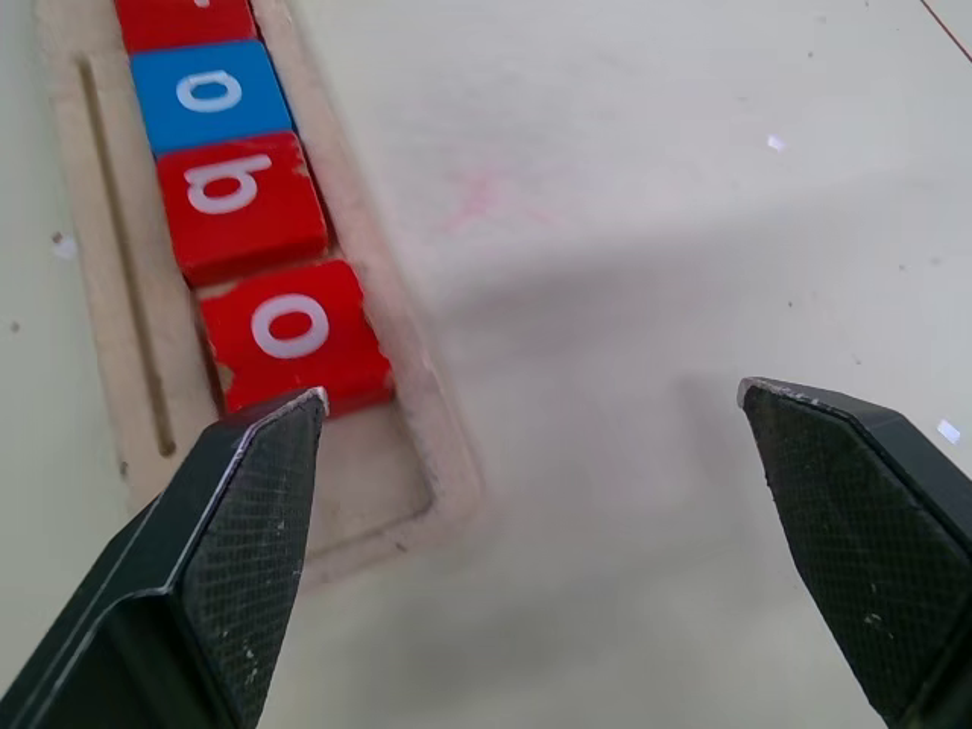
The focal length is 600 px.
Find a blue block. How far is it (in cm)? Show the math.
Position in the image: (204, 94)
Edge pixels: (140, 106), (276, 79)
Size in pixels = √((276 − 140)² + (106 − 79)²) = 139 px
True size ≈ 3.1 cm
Distance from the camera = focal length × true size / size in pixels = 600 × 3.1 / 139 = 13.4 cm
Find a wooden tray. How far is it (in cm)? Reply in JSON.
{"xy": [397, 467], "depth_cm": 10.9}
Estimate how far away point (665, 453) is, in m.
0.115
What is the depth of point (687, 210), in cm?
14.3
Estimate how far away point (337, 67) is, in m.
0.150
